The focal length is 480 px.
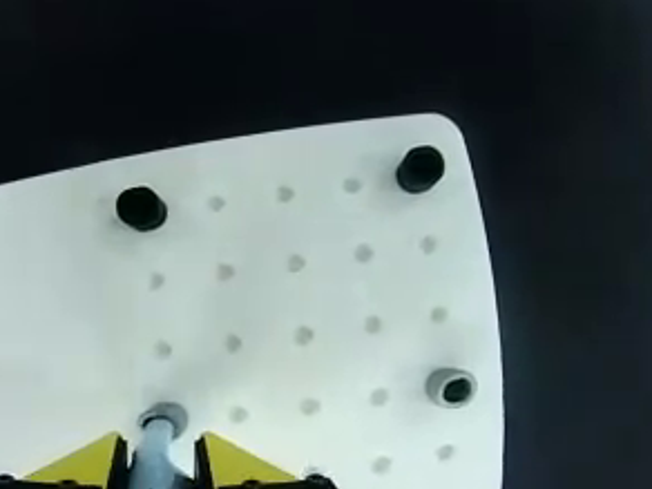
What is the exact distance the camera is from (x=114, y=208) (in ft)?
0.432

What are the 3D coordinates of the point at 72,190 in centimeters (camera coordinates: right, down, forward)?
(-7.8, -1.8, 13.2)

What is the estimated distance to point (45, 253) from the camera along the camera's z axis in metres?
0.127

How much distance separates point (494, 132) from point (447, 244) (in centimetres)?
4.5

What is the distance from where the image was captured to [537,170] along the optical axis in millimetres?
151

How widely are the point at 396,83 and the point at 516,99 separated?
4.6 centimetres

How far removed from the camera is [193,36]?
149mm

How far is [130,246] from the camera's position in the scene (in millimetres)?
130

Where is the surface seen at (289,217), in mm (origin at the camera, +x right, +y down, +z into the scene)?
(-11, -8, 136)

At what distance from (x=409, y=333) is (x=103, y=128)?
116mm

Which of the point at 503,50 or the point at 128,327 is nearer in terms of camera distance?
the point at 128,327

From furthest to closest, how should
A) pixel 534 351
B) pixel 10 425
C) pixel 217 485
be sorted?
pixel 534 351
pixel 10 425
pixel 217 485

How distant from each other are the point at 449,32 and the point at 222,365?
5.43 inches

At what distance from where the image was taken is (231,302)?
13.0 centimetres

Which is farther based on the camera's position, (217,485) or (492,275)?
(492,275)

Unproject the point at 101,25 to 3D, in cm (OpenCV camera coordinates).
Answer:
(-7.7, -8.3, 14.7)

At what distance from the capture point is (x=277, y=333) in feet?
0.427

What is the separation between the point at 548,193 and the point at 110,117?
150 millimetres

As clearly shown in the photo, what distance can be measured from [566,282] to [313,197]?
91mm

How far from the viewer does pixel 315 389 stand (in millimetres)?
129

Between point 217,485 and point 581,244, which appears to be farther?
point 581,244

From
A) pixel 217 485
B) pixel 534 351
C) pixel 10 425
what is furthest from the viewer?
pixel 534 351

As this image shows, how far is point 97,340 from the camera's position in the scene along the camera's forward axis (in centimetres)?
12.4
